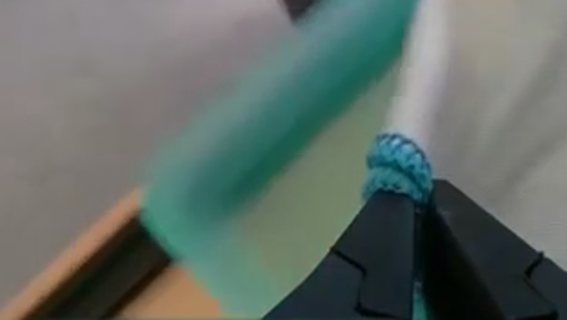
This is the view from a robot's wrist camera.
I wonder if the spot at (422, 188) is further away from the camera than the spot at (240, 26).
Nope.
What's the depth to the spot at (42, 88)? In m, please.
Around 1.28m.
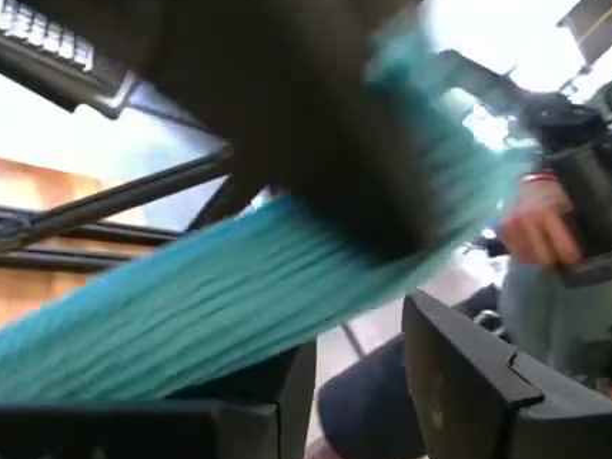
I wonder if the spot at (54, 372) is further away from the camera than the spot at (223, 187).
Nope.
What's the depth to the spot at (331, 254)? In m, please.
Around 0.06m.
